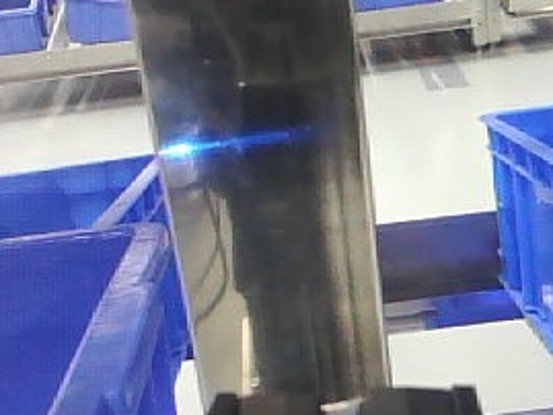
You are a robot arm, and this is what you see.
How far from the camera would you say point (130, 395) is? Point (130, 395) sits about 34.9 cm away.
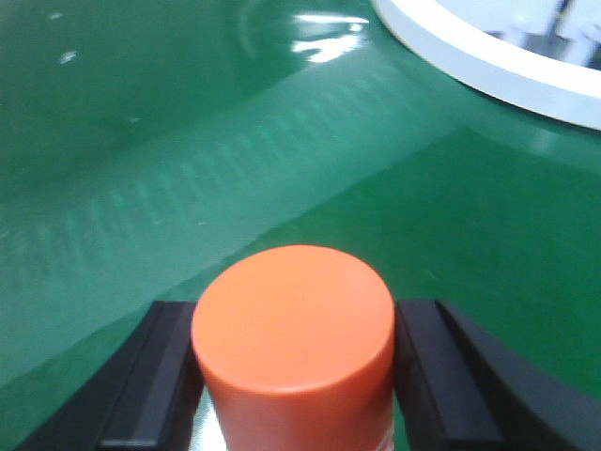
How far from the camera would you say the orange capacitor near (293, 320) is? The orange capacitor near (293, 320) sits about 9.6 cm away.
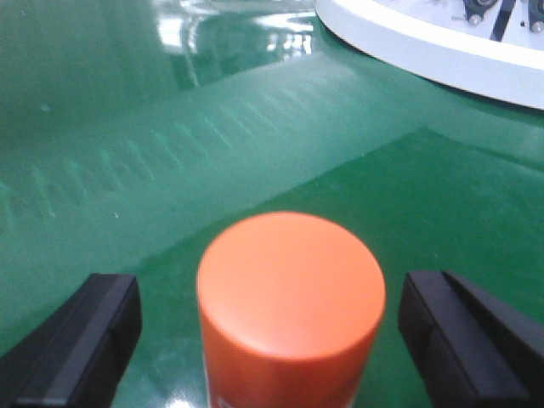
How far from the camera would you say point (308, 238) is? Point (308, 238) sits about 10.8 cm away.
